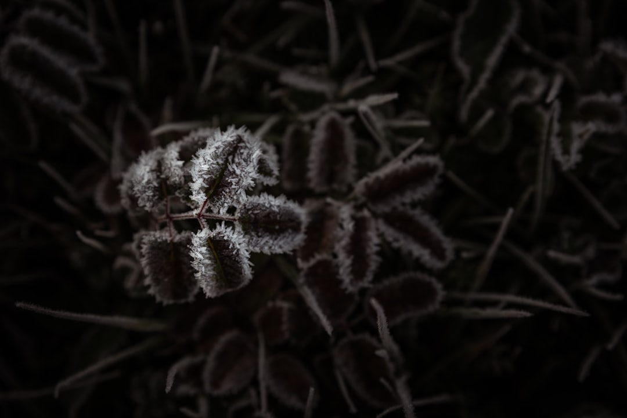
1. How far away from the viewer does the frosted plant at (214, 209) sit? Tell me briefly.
The frosted plant at (214, 209) is at a depth of 17.6 cm.
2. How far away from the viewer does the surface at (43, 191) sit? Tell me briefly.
The surface at (43, 191) is at a depth of 24.1 cm.
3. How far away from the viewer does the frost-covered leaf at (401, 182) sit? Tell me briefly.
The frost-covered leaf at (401, 182) is at a depth of 19.8 cm.
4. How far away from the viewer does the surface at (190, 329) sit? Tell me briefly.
The surface at (190, 329) is at a depth of 21.1 cm.
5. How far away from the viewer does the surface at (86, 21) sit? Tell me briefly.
The surface at (86, 21) is at a depth of 23.3 cm.
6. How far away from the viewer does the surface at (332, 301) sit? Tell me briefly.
The surface at (332, 301) is at a depth of 20.0 cm.
